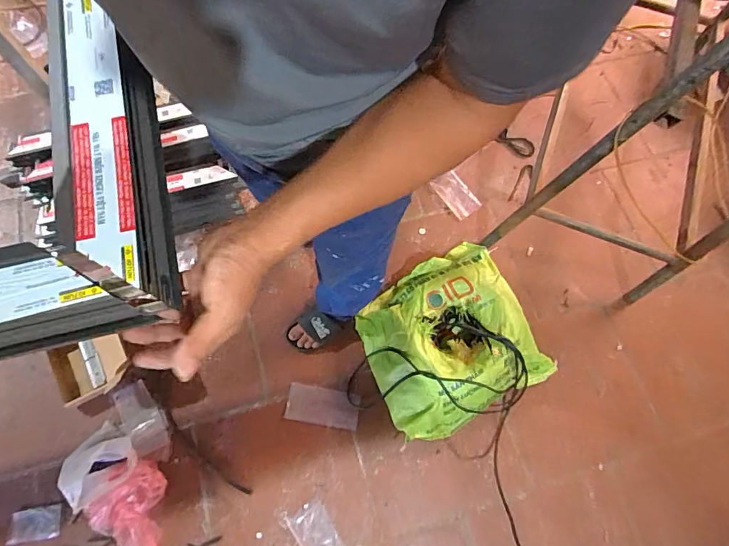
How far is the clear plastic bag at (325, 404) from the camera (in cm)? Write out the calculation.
Opposite edges: (286, 399), (358, 414)
Real size ≈ 19.8 cm
Size in pixels = √((358 − 286)² + (414 − 399)²) = 74 px
Focal length ≈ 430 px
Depth = focal length × real size ÷ size in pixels = 430 × 19.8 ÷ 74 = 115.1 cm
